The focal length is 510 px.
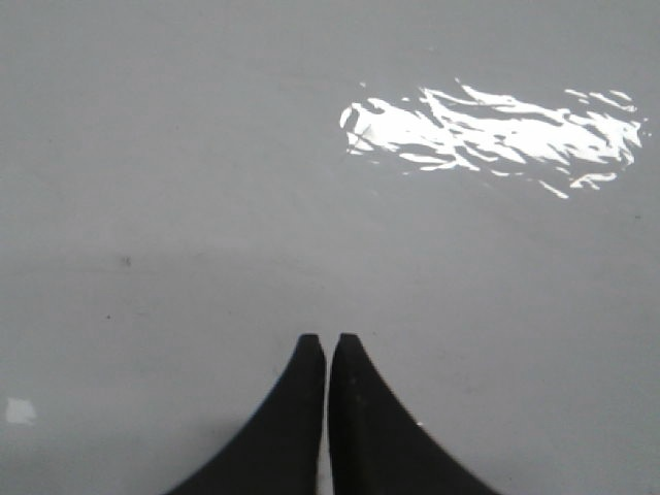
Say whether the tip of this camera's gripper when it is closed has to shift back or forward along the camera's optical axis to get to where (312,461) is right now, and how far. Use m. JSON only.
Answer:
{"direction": "back", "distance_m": 0.047}

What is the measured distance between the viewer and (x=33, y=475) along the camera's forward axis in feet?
0.489

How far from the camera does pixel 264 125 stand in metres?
0.175

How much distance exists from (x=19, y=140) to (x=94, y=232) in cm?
4.1

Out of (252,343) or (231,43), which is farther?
(231,43)

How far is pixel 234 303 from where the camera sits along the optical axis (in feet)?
0.531

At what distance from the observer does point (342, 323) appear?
0.531ft

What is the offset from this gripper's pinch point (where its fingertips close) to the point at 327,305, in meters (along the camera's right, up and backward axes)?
(-0.001, 0.008, -0.047)

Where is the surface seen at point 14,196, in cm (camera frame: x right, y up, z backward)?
(-10.2, 1.0, -16.5)

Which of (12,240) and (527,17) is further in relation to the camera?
(527,17)

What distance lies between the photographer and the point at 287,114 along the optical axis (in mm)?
176

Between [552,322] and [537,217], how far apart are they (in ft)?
0.115

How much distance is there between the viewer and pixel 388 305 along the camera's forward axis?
16.4 cm

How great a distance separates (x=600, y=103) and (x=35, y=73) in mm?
196

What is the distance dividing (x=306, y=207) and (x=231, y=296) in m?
0.038

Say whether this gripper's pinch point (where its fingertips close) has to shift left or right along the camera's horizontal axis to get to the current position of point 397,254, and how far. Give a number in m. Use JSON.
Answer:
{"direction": "right", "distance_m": 0.023}

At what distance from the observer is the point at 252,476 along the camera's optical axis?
63 millimetres

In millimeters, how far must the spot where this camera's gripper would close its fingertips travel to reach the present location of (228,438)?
57

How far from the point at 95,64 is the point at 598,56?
178 mm

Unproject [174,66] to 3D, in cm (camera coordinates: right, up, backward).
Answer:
(-5.4, 5.6, -17.7)

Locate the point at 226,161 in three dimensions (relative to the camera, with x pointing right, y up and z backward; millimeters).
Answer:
(-35, 22, -171)

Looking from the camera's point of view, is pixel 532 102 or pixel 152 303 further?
pixel 532 102

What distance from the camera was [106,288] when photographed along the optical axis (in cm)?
16.1

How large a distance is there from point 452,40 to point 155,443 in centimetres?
16.6

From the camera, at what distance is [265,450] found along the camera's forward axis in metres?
0.070
